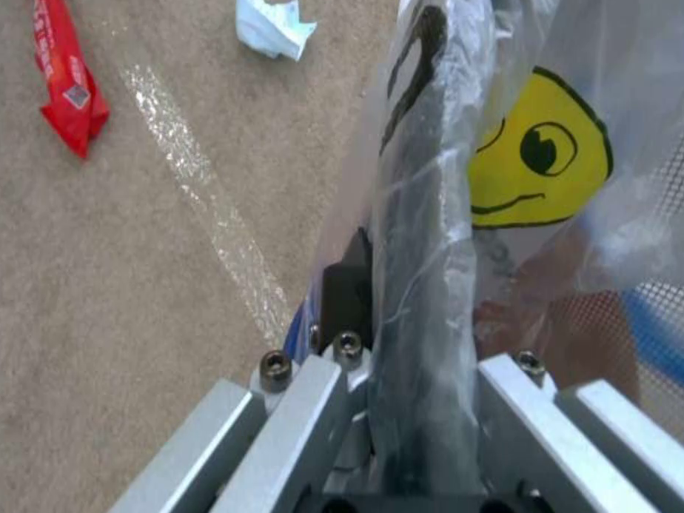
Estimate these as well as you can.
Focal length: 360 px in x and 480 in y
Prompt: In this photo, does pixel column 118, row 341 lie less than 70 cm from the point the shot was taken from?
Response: yes

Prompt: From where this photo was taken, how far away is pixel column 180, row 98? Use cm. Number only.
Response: 46.9

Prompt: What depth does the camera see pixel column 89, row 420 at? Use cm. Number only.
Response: 35.7

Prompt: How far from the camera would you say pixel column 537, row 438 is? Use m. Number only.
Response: 0.066

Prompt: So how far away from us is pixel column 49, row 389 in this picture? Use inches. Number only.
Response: 14.0

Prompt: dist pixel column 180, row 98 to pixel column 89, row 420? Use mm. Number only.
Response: 304

